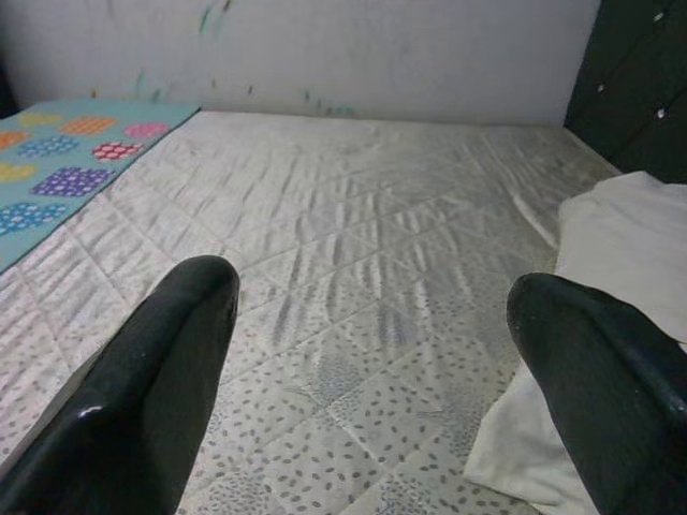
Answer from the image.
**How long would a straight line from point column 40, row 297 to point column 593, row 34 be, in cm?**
142.7 centimetres.

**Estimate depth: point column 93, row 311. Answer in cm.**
59.3 centimetres.

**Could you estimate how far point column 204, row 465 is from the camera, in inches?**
16.6 inches.

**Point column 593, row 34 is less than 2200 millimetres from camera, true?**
Yes.

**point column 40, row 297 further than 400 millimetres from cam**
Yes.

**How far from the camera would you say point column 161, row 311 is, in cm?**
7.2 centimetres.

